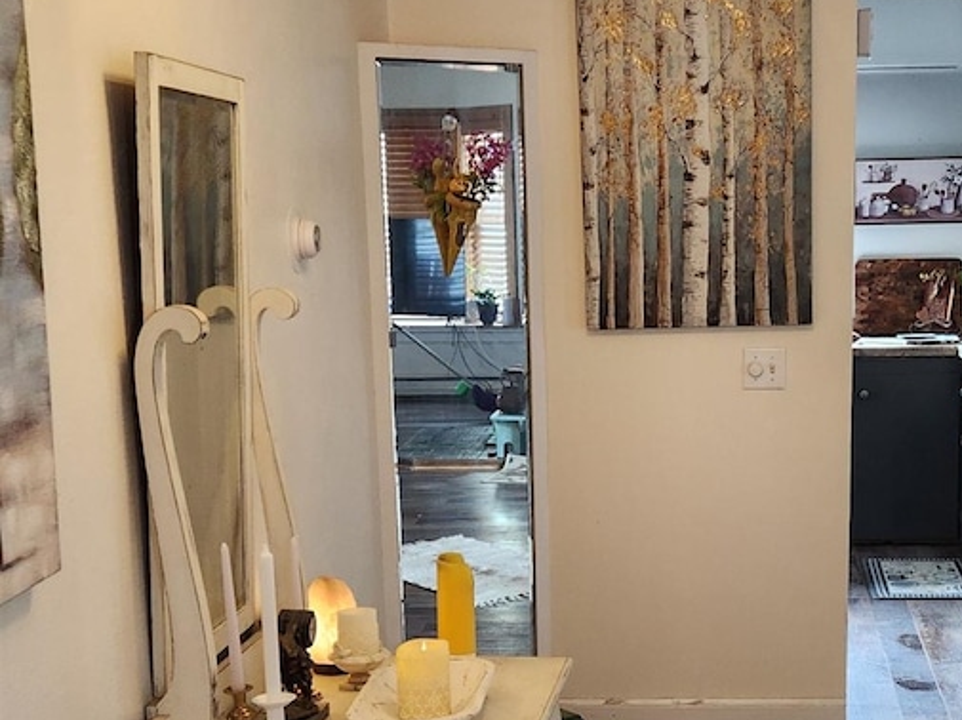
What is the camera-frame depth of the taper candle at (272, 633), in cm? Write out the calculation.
Opposite edges: (266, 548), (274, 700)
True size across the line of sight ≈ 20.9 cm
Size in the image = √((274 − 266)² + (700 − 548)²) = 152 px
Focal length ≈ 1690 px
Depth = focal length × true size / size in the image = 1690 × 20.9 / 152 = 232.4 cm
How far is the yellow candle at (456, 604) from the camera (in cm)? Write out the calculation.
Opposite edges: (454, 552), (457, 656)
True size across the line of sight ≈ 17.8 cm
Size in the image = √((457 − 454)² + (656 − 552)²) = 104 px
Depth = focal length × true size / size in the image = 1690 × 17.8 / 104 = 289.2 cm
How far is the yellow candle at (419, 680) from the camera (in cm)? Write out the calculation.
Opposite edges: (422, 639), (422, 719)
True size across the line of sight ≈ 12.3 cm
Size in the image = 719 − 639 = 80 px
Depth = focal length × true size / size in the image = 1690 × 12.3 / 80 = 259.8 cm
